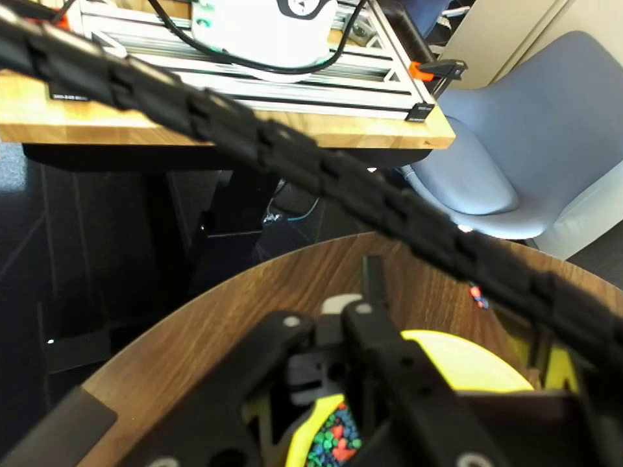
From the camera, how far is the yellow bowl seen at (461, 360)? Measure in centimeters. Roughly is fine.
27 cm.
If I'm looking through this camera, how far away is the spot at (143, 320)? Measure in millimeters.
1306 mm.
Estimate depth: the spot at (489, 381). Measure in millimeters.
277 mm.
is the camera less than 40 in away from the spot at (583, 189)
No.
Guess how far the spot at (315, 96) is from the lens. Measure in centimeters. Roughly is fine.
63 cm.
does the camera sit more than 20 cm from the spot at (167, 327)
Yes.
